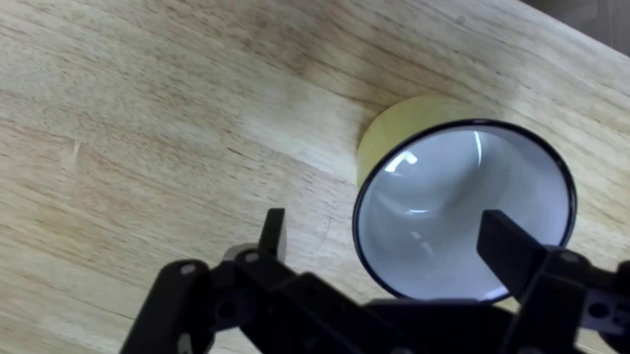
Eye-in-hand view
Question: How far is point (53,28) from where the picture was taken in cm?
Answer: 22.1 cm

Question: How far is point (89,331) from where the picture was taken in cm?
Answer: 32.6 cm

Question: How far is point (425,44) from where the picture was taken in cm?
Answer: 21.0 cm

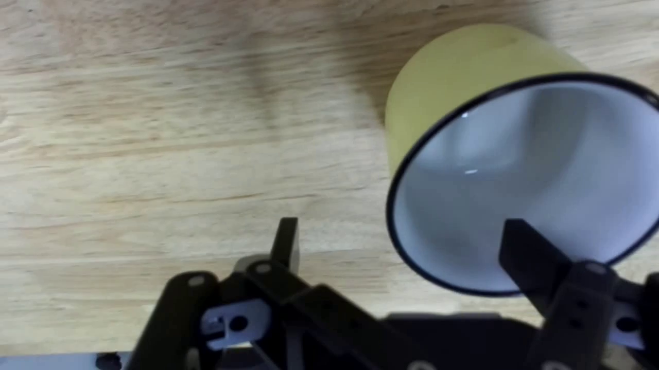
Question: How far is point (123,114) from where the picture was taken in cm?
Answer: 21.1 cm

Question: How far is point (641,327) from where the picture was taken in cm?
Answer: 11.3 cm

Question: How far is point (463,107) from where the picture was taken in cm?
Answer: 11.4 cm

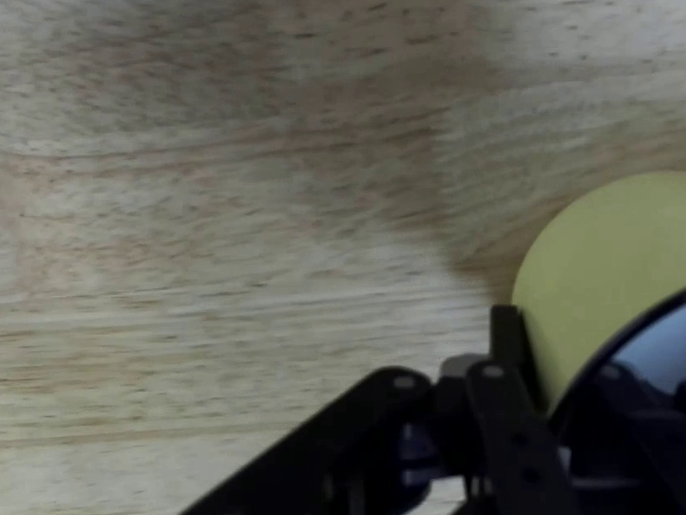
Question: How far is point (11,408) from where the picture was taken in cm?
Answer: 23.3 cm

Question: How far is point (223,162) from where the picture was taken in cm?
Answer: 18.8 cm

Question: How far is point (356,128) from where the picture was taken in cm?
Answer: 17.9 cm

